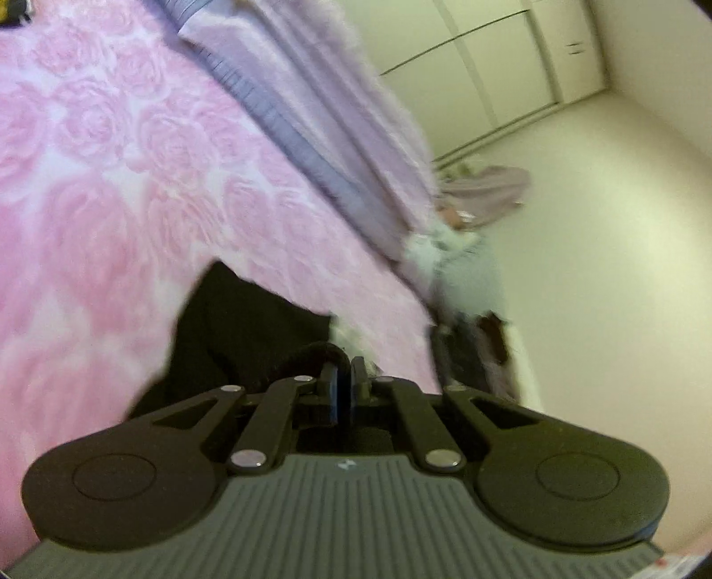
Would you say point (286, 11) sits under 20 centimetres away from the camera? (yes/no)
No
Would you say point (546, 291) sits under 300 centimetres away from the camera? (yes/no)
Yes
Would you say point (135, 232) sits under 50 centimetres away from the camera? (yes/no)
Yes
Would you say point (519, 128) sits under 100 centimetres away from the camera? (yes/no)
No
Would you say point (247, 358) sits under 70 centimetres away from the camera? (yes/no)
Yes
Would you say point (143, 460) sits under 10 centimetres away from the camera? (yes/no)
Yes
